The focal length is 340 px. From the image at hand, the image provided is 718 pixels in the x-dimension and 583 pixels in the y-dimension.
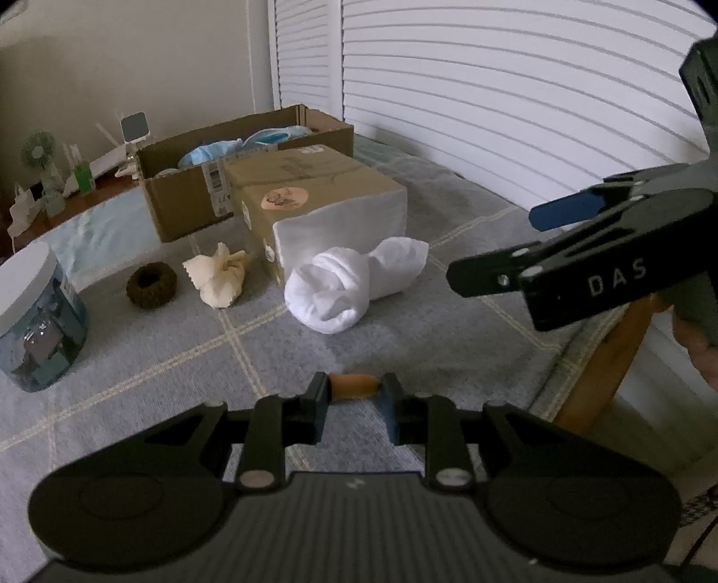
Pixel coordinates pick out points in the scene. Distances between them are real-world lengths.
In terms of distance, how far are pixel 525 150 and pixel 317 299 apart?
28.8 cm

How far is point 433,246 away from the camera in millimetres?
263

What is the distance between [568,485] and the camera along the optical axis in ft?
0.165

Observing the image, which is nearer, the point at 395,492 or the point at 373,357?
the point at 395,492

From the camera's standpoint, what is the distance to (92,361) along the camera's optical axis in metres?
0.180

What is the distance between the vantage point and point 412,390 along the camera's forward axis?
16.7cm

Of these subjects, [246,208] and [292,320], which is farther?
[246,208]

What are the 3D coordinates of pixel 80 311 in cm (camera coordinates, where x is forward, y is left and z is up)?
(19.7, 21.6, -0.8)

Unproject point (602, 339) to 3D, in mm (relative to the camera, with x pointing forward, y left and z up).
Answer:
(179, -167, -26)

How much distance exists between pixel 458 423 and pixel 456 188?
0.997 feet

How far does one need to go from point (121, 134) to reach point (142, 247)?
2.449 ft

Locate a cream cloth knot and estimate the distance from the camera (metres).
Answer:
[220, 278], 0.202 metres

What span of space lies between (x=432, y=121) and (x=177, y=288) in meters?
0.371

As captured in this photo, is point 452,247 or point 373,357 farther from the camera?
point 452,247

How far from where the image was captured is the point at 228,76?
2.558ft

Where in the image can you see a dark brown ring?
(151, 285)

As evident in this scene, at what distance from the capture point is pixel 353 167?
0.235m

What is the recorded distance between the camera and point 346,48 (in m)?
0.459

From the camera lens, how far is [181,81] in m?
0.708
